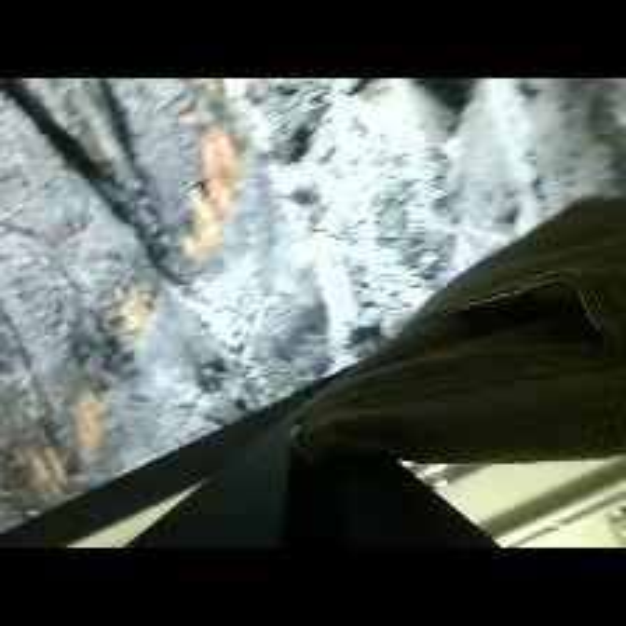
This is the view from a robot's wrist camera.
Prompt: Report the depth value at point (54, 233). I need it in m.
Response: 0.494 metres

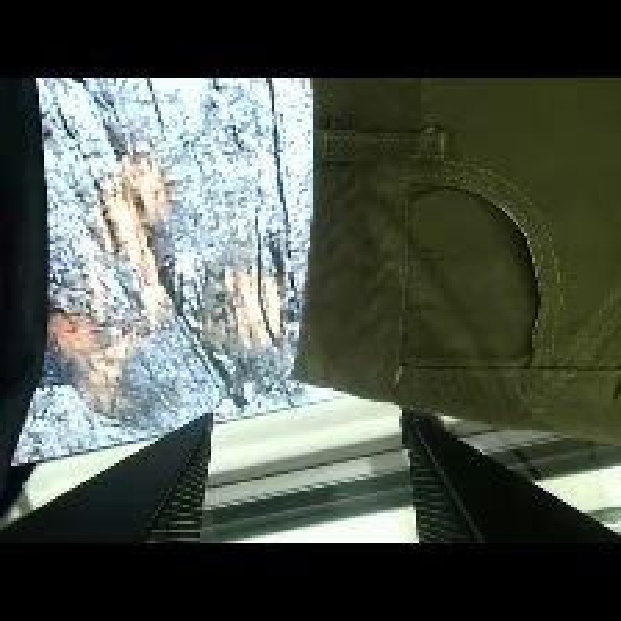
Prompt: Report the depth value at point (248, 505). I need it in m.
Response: 0.379 metres

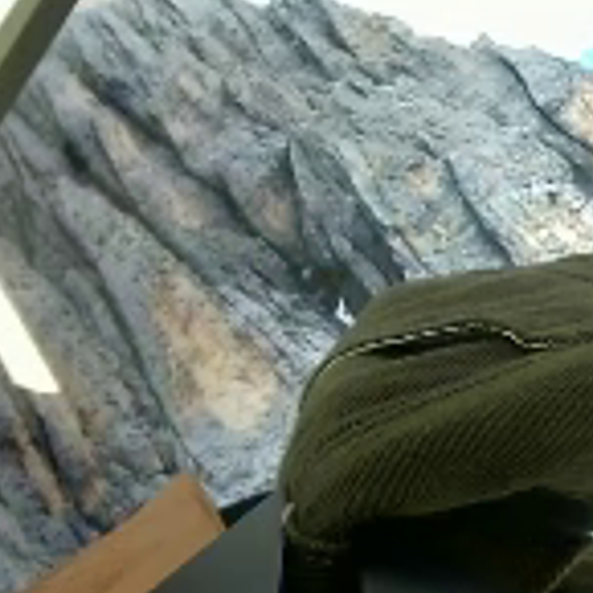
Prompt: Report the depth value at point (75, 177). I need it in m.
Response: 0.837 metres

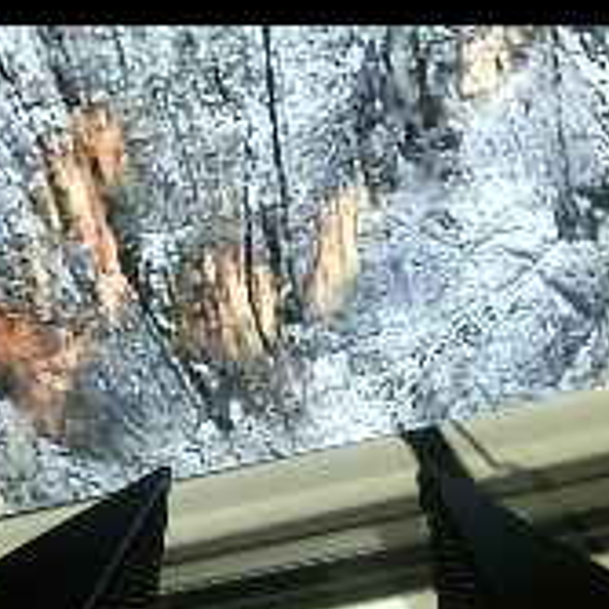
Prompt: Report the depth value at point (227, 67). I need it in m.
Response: 0.322 metres

